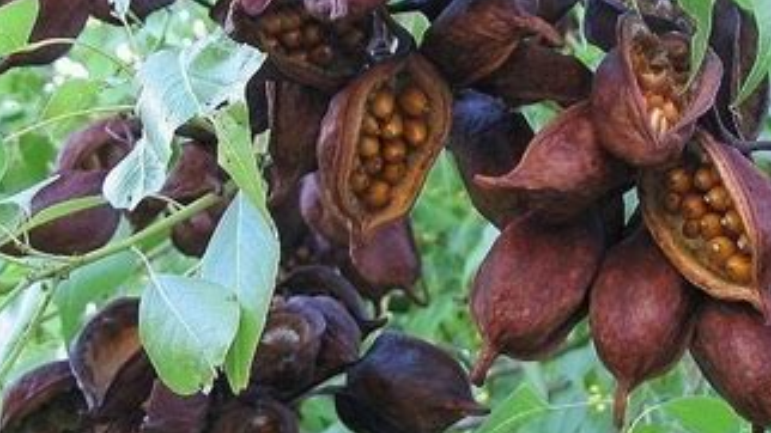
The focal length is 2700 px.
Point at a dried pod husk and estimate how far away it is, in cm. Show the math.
Pixel: (638, 314)
Opposite edges: (621, 427), (645, 228)
Span in pixels = sqrt((645 - 621)^2 + (427 - 228)^2) = 200 px
True span: about 6.2 cm
Depth = focal length * true span / span in pixels = 2700 * 6.2 / 200 = 83.7 cm
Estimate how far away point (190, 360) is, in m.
0.851
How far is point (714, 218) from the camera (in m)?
0.837
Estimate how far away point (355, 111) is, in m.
0.872
